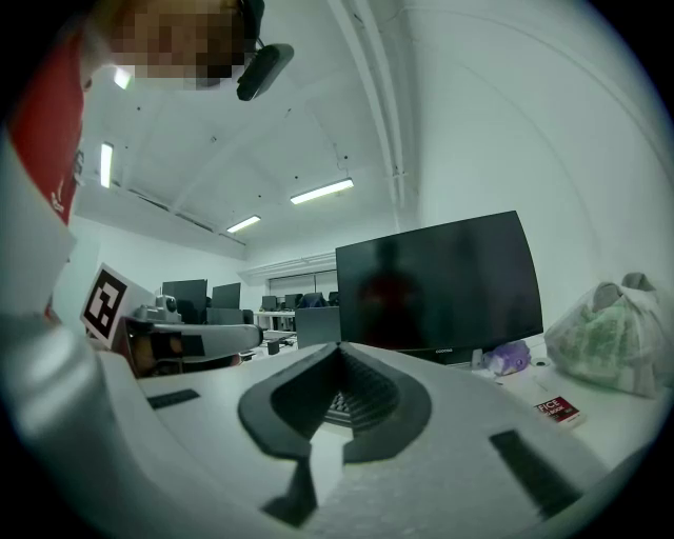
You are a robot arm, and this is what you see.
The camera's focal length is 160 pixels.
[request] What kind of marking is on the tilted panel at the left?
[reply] It has a blocky black-and-white square marker, like a printed tracking tag.
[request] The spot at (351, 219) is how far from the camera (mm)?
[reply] 3803 mm.
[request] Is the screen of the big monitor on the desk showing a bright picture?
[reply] No, the big monitor's screen is dark, with only a faint reflection on it.
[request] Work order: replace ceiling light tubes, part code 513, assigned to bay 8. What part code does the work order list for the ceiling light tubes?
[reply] The work order lists part code 513 for the ceiling light tubes.
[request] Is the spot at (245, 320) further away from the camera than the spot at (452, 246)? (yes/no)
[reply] Yes.
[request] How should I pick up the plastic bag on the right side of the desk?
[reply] Lift it gently by its gathered top so the thin plastic doesn't tear and the contents stay inside.
